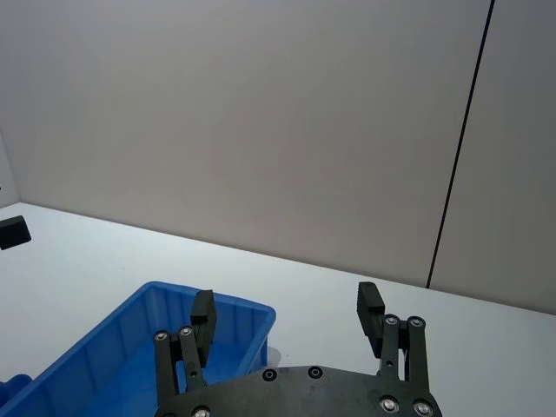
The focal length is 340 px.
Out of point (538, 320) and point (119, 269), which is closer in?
point (538, 320)
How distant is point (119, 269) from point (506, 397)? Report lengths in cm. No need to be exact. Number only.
59
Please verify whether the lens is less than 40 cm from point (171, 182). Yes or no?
no
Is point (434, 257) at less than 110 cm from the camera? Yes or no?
yes
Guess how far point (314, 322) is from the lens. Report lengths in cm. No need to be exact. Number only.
49
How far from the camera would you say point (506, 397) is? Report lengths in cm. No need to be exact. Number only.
38
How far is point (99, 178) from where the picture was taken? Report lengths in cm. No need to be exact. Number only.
75
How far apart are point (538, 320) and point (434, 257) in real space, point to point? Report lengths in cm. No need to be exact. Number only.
16
